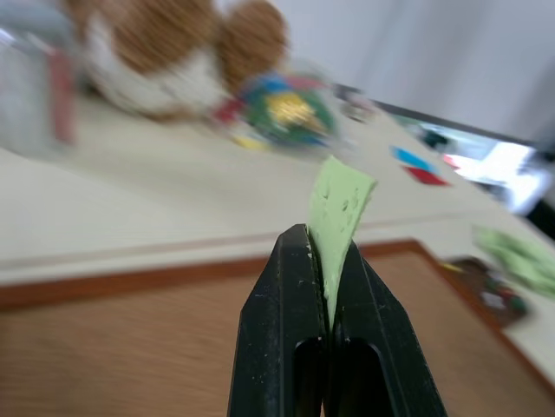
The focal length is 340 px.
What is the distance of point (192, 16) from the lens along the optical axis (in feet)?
0.941

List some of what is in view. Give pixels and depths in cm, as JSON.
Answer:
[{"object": "tray", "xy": [483, 284], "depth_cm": 39.0}, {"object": "green note", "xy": [339, 214], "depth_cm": 7.4}]

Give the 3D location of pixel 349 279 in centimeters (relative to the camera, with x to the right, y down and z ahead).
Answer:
(1.5, 1.4, 7.0)

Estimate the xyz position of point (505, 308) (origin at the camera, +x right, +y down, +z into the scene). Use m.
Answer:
(0.249, 0.107, 0.368)

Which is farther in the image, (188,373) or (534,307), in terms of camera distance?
(534,307)

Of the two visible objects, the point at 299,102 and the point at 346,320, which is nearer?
the point at 346,320

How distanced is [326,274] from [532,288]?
48.8 cm

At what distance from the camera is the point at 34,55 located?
0.778 feet

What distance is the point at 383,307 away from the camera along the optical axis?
0.065 meters

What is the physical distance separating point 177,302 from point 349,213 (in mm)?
180

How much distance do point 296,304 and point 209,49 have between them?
0.312m

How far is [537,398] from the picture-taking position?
0.276 metres

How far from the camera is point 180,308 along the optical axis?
0.716 feet

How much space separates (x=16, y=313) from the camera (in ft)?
0.593

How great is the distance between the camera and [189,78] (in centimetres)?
33.2

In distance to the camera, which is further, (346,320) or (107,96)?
(107,96)

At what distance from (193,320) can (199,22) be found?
24.5 cm

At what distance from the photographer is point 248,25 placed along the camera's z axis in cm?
35.6
